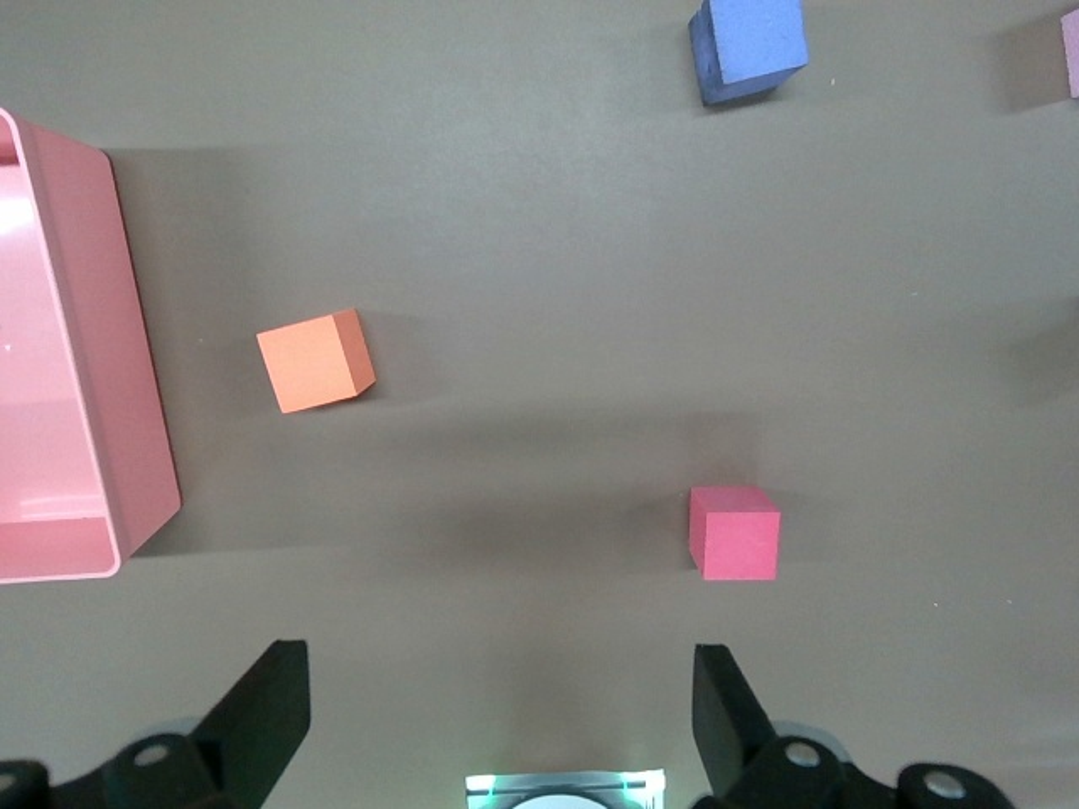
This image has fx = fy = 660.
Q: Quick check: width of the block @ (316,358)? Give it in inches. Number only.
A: 3.0
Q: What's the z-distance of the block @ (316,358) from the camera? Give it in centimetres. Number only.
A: 47.9
